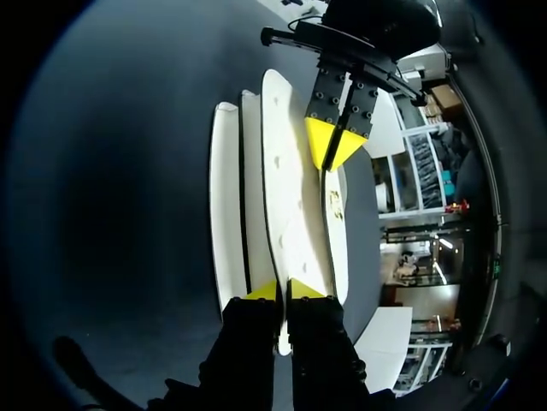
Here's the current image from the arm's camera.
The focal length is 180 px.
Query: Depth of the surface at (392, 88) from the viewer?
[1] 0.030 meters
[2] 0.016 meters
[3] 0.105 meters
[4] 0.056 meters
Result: [3] 0.105 meters
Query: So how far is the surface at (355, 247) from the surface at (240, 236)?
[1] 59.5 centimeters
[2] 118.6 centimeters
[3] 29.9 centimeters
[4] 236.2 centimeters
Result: [3] 29.9 centimeters
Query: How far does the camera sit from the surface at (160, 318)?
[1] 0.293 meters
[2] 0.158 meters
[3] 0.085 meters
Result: [3] 0.085 meters
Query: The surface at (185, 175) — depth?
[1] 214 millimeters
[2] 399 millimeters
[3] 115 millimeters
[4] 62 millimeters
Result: [3] 115 millimeters
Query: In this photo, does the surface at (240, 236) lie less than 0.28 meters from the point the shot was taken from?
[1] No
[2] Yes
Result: [2] Yes
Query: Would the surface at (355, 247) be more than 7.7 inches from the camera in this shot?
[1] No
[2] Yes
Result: [2] Yes
